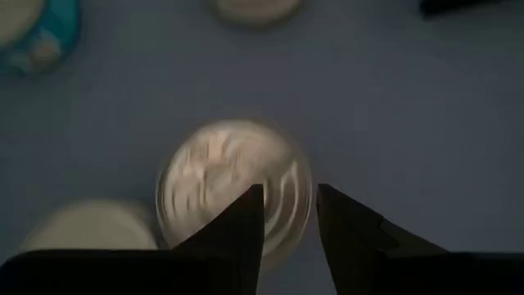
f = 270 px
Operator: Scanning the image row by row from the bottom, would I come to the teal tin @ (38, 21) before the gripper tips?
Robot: no
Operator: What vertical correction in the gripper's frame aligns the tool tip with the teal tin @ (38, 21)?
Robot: 73 millimetres up
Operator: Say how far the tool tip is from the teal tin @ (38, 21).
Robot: 201 millimetres
